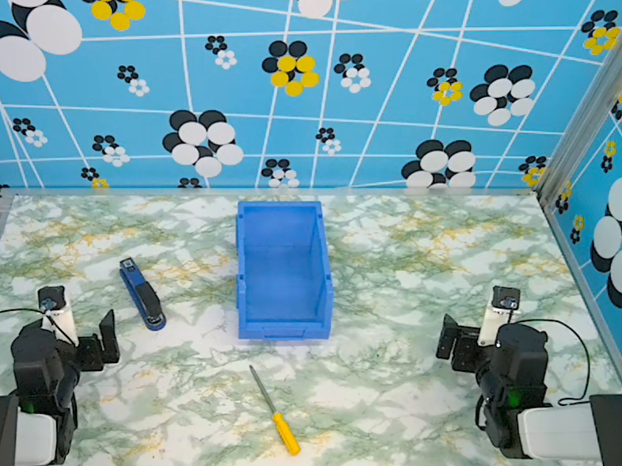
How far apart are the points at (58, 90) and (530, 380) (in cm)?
90.5
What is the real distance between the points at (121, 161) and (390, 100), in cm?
55.3
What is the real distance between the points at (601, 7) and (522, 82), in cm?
16.1
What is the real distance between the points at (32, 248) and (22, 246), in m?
0.024
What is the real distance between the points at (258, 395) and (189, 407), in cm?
11.3
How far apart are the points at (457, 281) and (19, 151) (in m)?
0.899
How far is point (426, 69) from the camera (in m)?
1.038
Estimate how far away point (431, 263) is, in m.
1.106
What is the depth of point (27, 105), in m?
1.098
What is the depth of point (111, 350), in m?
0.875
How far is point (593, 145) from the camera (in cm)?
111.3
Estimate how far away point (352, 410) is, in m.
0.925
